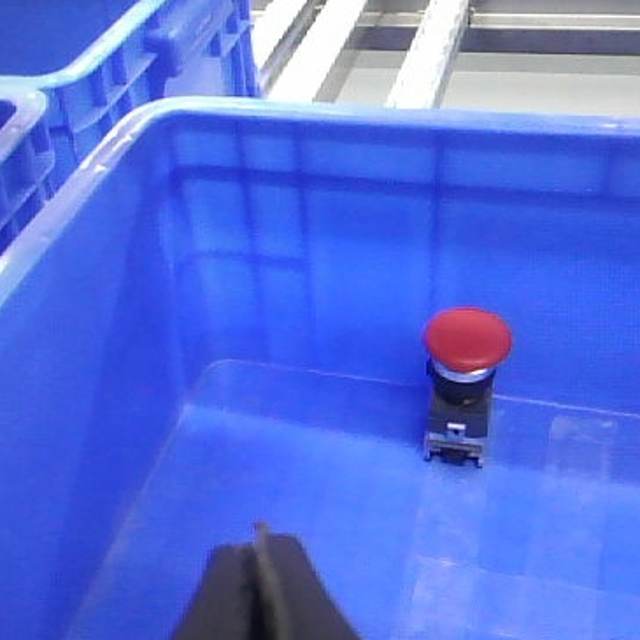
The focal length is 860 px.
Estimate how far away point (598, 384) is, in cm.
40.6
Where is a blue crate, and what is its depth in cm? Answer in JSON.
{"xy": [184, 363], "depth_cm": 45.1}
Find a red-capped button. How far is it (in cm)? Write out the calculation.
Location: (465, 337)
Opposite edges: (425, 340), (511, 340)
Apparent span = 511 − 425 = 86 px
True span ≈ 3.5 cm
Distance = focal length × true span / apparent span = 860 × 3.5 / 86 = 35.0 cm
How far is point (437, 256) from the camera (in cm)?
38.7
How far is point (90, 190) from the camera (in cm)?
34.0
